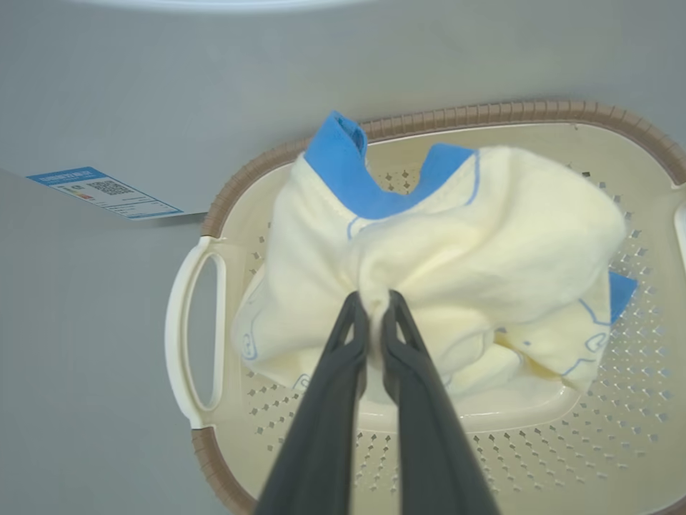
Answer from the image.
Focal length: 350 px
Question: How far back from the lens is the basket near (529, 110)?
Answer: Roughly 8.1 inches.

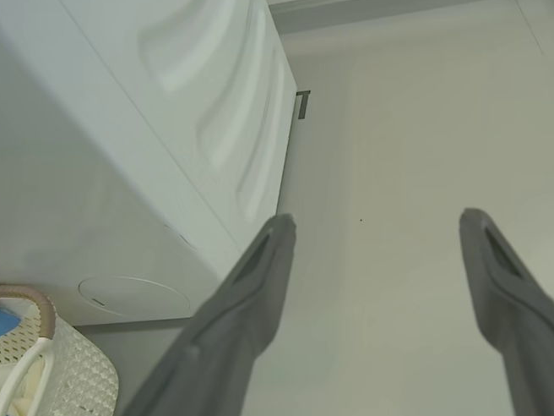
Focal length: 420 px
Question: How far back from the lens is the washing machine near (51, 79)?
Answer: Roughly 10.5 inches.

